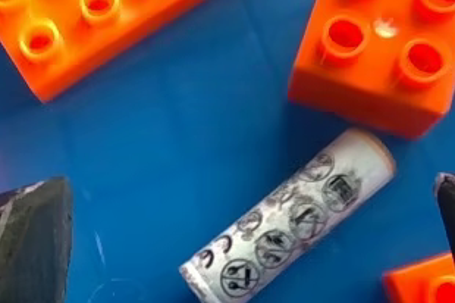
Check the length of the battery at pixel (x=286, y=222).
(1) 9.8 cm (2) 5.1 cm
2
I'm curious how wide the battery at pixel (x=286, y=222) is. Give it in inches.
0.5 in.
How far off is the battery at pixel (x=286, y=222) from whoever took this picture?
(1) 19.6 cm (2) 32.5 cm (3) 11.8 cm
3
